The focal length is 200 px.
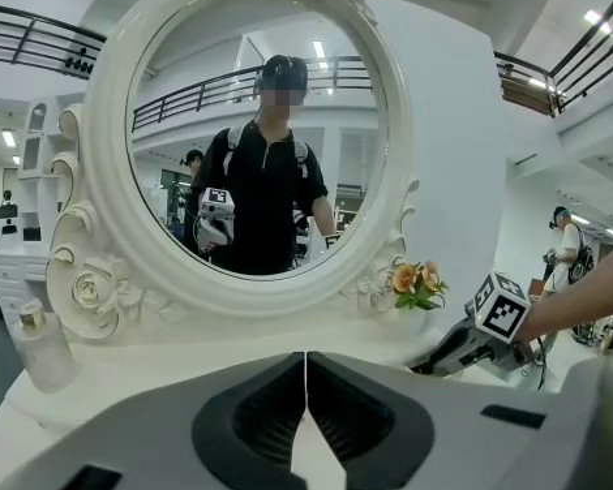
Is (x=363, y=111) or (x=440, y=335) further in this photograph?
(x=363, y=111)

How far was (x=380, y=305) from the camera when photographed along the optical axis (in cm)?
40.6

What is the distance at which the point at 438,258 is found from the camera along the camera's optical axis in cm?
47.7

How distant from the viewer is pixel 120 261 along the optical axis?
0.19 meters

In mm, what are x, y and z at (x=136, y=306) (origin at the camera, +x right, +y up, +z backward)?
(-233, -81, -211)

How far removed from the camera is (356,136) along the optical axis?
267.4 cm

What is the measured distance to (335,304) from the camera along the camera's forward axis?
0.37m

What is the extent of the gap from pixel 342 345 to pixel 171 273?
289mm

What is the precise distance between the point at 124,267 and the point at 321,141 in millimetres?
3040

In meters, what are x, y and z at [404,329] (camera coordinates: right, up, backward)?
(0.205, -0.172, -0.361)

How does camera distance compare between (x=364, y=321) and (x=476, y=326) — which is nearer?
(x=476, y=326)

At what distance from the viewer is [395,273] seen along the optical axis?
37.9cm

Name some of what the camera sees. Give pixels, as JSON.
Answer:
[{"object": "clear bottle", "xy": [41, 343]}]

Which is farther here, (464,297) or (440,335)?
(464,297)

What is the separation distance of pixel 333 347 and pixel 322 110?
3197 millimetres

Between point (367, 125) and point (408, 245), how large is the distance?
2861 millimetres

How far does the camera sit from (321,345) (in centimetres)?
30.7

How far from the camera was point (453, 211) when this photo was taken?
0.47 metres
